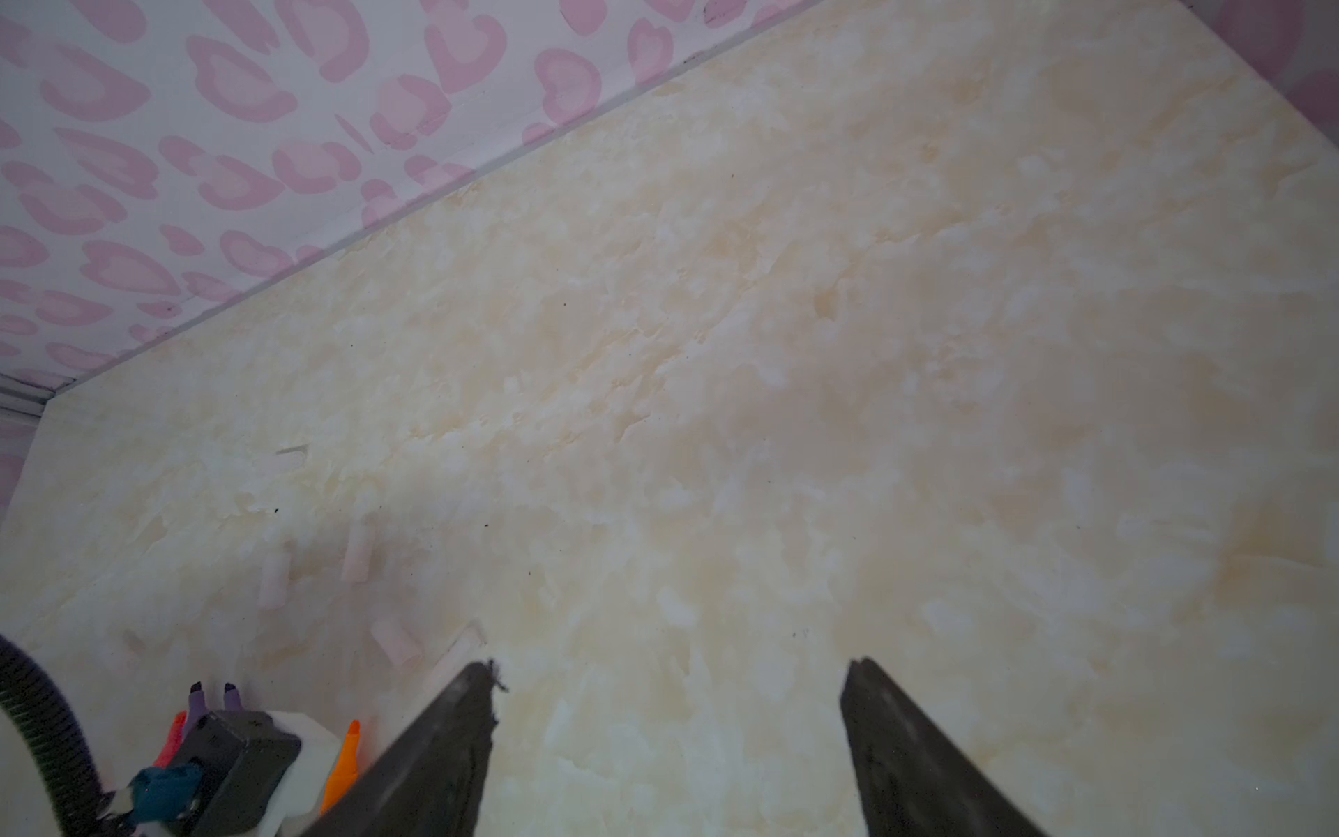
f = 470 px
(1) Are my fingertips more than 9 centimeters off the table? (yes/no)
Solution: yes
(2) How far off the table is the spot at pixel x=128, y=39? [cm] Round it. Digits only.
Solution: 17
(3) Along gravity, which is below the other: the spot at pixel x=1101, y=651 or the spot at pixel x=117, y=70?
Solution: spot at pixel x=1101, y=651
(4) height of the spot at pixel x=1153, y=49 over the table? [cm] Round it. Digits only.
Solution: 0
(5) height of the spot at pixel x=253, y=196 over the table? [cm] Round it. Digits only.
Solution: 5
